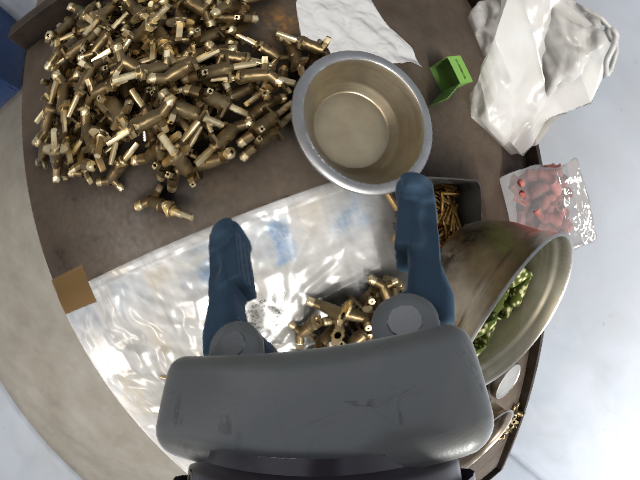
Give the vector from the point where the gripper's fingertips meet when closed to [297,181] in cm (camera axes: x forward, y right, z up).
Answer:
(14.1, -2.2, 4.7)

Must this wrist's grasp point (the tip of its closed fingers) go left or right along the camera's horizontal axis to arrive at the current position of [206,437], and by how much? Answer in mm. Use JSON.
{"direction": "left", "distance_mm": 21}

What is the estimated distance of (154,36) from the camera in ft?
0.514

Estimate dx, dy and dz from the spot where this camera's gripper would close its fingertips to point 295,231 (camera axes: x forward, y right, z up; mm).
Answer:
(146, -24, -4)

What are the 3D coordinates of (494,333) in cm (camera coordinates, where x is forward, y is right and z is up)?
(27.2, 22.5, -12.0)

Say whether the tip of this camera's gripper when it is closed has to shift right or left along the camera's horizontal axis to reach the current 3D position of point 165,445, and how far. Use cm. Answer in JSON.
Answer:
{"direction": "left", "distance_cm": 3.3}

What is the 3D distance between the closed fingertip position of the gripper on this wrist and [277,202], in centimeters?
14.3

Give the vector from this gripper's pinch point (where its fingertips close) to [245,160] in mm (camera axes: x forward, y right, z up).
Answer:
(118, -71, 64)

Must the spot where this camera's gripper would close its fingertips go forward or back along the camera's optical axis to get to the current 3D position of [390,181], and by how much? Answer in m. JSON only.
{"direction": "forward", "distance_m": 0.120}

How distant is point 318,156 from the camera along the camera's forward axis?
8.59 inches

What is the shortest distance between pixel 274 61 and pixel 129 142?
0.174m

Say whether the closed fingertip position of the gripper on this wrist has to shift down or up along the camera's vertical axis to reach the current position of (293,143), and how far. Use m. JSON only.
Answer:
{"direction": "up", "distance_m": 0.086}

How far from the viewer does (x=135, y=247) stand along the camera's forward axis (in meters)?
0.225

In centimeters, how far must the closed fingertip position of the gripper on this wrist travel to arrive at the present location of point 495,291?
14.2

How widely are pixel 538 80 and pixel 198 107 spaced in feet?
1.459

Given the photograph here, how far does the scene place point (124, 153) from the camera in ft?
0.685

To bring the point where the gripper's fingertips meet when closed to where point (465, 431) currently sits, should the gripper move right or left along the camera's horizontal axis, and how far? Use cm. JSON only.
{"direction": "right", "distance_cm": 2.4}

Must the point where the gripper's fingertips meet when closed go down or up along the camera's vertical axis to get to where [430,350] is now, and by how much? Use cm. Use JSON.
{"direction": "down", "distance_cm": 3.3}

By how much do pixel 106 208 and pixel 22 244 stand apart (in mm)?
1289

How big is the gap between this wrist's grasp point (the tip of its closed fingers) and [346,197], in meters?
0.162
